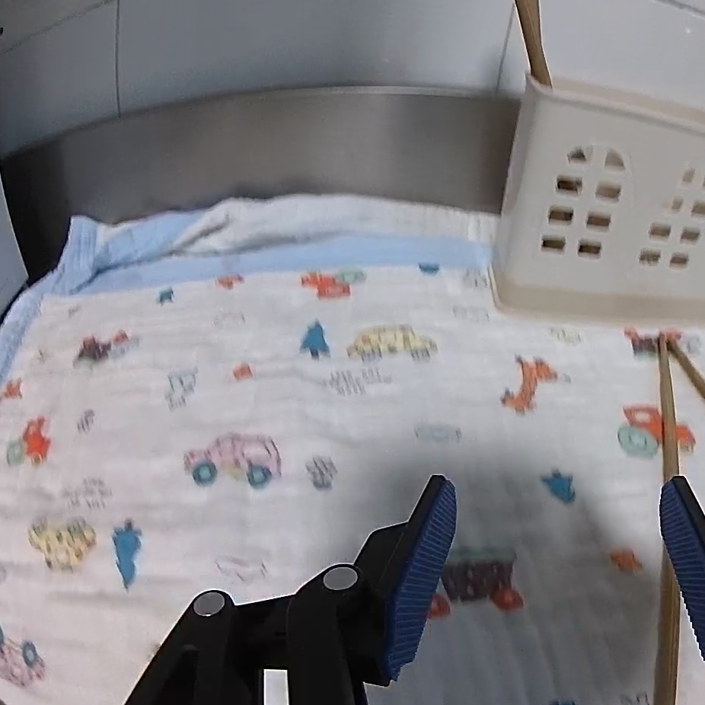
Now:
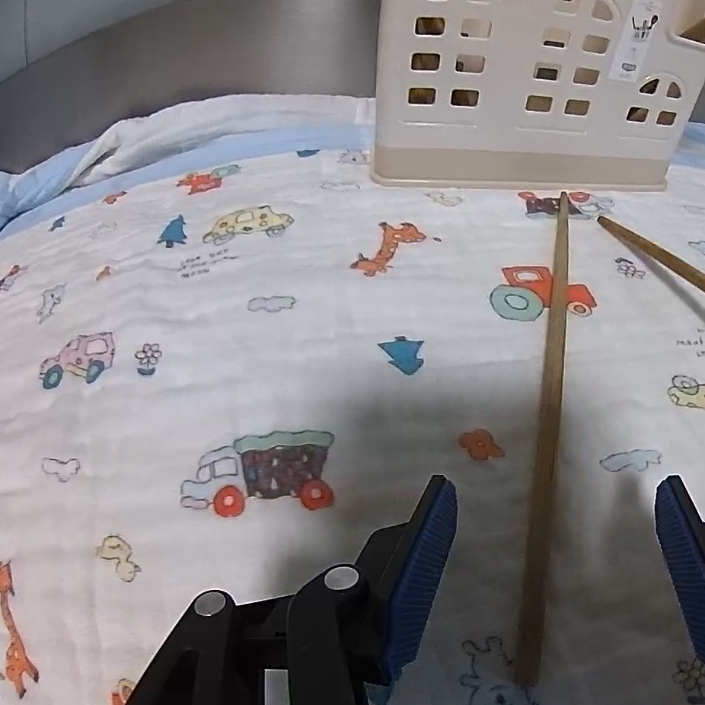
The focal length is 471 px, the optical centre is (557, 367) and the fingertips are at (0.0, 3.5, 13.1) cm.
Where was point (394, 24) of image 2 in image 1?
[536, 177]
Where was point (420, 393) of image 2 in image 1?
[576, 519]
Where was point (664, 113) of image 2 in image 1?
out of view
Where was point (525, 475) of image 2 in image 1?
[656, 581]
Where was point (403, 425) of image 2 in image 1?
[566, 545]
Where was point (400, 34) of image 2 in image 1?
[540, 187]
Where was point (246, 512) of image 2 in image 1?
[450, 613]
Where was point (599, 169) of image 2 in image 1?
[688, 308]
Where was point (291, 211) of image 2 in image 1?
[432, 336]
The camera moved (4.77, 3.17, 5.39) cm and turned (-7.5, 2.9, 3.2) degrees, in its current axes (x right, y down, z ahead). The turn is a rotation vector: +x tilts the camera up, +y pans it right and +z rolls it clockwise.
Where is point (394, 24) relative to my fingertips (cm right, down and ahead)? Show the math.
Match in image 1: (536, 177)
Lens distortion: too large to triangulate
Estimated depth ≈ 16.7 cm
Right of the camera ≈ -7.6 cm
Down from the camera ≈ -16.0 cm
Offset = (right, down, depth) - fingertips = (-7.6, -16.0, 16.7) - (0.0, 3.5, 13.1) = (-7.6, -19.5, 3.6) cm
If I closed now, would that point be between the fingertips? no
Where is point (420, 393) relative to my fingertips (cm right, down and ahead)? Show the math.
Match in image 1: (576, 519)
Lens distortion: small
Without the rotation = (576, 519) rotated by (7.5, -2.9, -3.2) degrees = (558, 453)
Disparity in x = 558 - 420 = 138 px
Pixels from centre = 558 - 557 = 1 px
Depth = (focal length · move right - pixels from centre · move ahead) / disparity = (471 · 4.77 - 1 · 5.39) / 138 = (2246.67 - 5.39) / 138 = 2241.28 / 138 = 16.2 cm
Right of the camera ≈ -4.9 cm
Down from the camera ≈ 0.9 cm
Offset = (right, down, depth) - fingertips = (-4.9, 0.9, 16.2) - (0.0, 3.5, 13.1) = (-4.9, -2.6, 3.1) cm
If I closed now, would that point be between the fingertips? no
